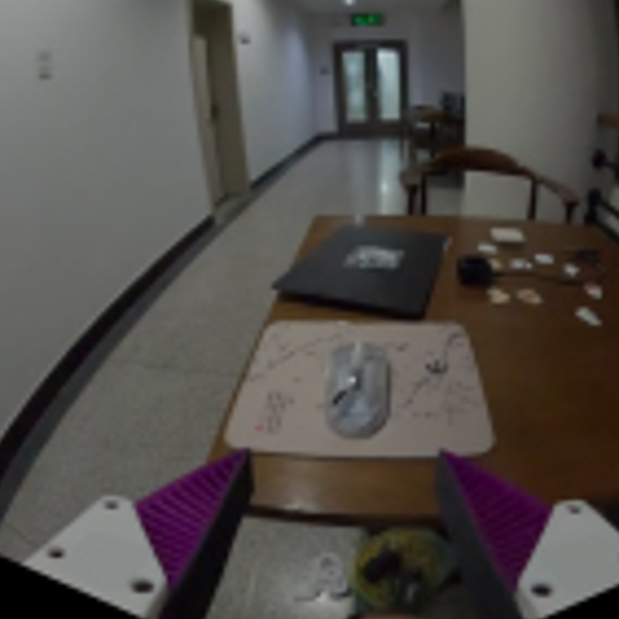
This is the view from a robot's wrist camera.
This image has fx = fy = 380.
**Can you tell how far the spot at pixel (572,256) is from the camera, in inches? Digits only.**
25.0

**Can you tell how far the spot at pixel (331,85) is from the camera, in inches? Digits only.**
248.0

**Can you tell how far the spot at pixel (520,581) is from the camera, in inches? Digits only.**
2.4

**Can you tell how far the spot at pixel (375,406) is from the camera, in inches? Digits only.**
14.8

